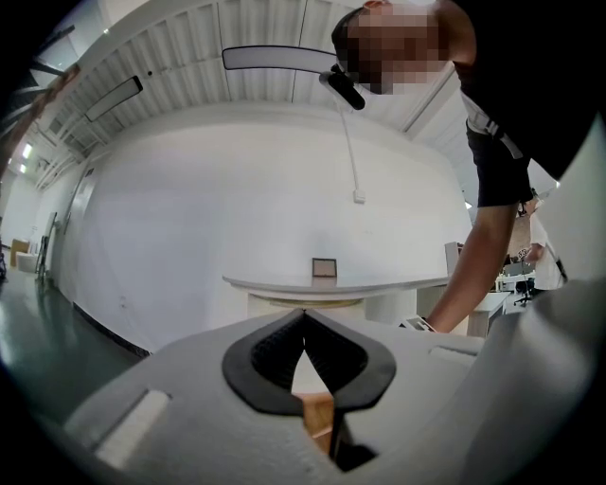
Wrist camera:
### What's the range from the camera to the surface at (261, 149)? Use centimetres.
Approximately 102.5 centimetres.

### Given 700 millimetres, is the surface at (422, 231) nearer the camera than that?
No.

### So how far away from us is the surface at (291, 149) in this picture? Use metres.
Approximately 1.060 metres.

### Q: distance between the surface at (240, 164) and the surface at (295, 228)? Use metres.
Approximately 0.672 metres.

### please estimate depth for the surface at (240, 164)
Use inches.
Approximately 38.1 inches.

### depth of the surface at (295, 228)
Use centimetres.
Approximately 90.8 centimetres.

